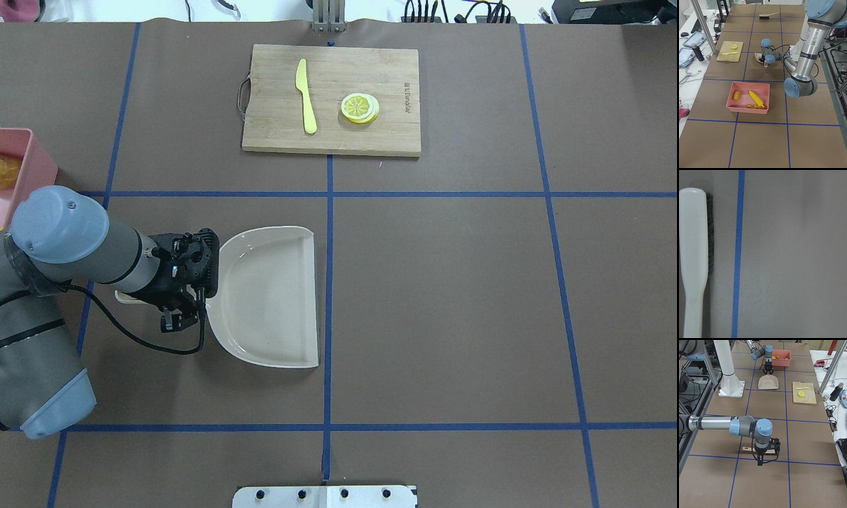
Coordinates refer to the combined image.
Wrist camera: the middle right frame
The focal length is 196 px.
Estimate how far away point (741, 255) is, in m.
0.334
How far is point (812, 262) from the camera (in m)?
0.347
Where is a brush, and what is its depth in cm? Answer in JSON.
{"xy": [693, 255], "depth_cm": 28.9}
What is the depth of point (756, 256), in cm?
33.7
